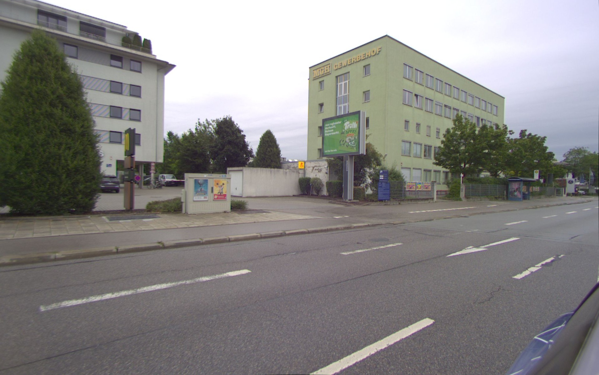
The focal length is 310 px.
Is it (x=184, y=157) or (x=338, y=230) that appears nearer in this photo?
(x=338, y=230)

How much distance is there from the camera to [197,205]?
12.8 m

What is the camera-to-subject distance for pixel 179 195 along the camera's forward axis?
13.5 metres

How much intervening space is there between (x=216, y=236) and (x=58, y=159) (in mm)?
6199

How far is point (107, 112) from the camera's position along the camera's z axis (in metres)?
34.2

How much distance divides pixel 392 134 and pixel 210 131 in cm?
2412

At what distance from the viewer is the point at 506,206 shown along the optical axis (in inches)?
997

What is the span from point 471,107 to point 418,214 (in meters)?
44.8

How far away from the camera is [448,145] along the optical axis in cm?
3302

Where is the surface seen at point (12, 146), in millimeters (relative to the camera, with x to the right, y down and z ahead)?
(-8816, -1118, 9652)

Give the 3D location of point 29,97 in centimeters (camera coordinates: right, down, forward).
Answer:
(-877, -272, 1020)

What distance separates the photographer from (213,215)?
12373 mm

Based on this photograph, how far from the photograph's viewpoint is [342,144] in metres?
21.8

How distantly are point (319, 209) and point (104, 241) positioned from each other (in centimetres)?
1065

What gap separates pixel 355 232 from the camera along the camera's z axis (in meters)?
10.6

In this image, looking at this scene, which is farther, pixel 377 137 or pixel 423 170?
pixel 423 170

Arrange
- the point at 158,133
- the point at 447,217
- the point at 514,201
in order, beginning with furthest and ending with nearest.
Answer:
the point at 158,133 → the point at 514,201 → the point at 447,217

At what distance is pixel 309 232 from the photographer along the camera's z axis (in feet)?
34.7

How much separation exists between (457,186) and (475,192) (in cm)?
294

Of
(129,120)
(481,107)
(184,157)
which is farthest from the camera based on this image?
(481,107)

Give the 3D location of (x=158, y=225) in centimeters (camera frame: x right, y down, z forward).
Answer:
(-437, 127, 987)

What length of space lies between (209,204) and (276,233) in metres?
4.51

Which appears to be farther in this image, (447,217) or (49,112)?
(447,217)
